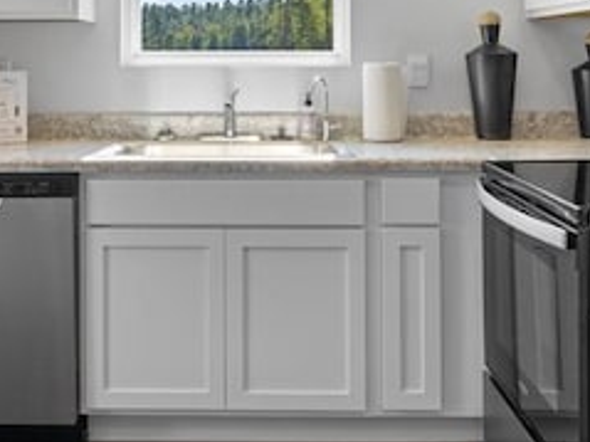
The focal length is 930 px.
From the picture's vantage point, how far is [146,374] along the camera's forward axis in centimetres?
301

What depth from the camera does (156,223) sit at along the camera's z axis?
116 inches

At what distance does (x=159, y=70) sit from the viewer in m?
3.58

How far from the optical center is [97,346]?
301 centimetres

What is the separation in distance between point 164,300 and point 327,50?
120cm

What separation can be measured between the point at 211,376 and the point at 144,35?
1.40m

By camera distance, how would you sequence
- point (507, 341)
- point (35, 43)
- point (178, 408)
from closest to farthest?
1. point (507, 341)
2. point (178, 408)
3. point (35, 43)

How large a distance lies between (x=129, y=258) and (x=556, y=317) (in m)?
1.44

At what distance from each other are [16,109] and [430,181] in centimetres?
161

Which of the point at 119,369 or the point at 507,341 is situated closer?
the point at 507,341

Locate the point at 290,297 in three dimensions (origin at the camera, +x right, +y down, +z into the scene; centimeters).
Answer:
(-1, 23, 295)

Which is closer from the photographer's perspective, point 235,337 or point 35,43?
point 235,337

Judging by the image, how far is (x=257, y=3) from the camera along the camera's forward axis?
358cm

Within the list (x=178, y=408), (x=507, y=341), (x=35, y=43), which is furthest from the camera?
(x=35, y=43)

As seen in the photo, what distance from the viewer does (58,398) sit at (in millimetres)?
3031

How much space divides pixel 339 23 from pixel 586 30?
37.2 inches

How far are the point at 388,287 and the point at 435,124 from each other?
84 centimetres

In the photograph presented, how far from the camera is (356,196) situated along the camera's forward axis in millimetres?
2891

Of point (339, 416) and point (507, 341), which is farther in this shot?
point (339, 416)

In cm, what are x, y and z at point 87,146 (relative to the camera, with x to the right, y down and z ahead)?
(-73, -27, 336)

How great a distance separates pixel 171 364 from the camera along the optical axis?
2997 millimetres

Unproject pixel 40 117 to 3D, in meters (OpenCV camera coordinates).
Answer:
(-0.97, -0.40, 3.62)

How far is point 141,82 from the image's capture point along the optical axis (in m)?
3.59
